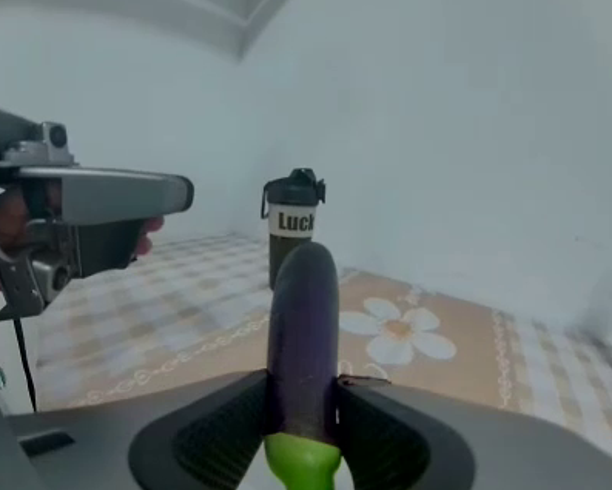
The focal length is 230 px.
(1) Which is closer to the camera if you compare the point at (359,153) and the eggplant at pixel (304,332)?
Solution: The eggplant at pixel (304,332).
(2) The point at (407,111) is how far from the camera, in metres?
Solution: 0.454 metres.
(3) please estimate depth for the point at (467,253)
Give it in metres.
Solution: 0.418 metres.
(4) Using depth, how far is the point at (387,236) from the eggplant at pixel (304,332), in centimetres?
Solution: 46.1 centimetres.
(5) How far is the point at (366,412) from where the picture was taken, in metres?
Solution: 0.073 metres.
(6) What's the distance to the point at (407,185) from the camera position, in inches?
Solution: 18.9 inches.
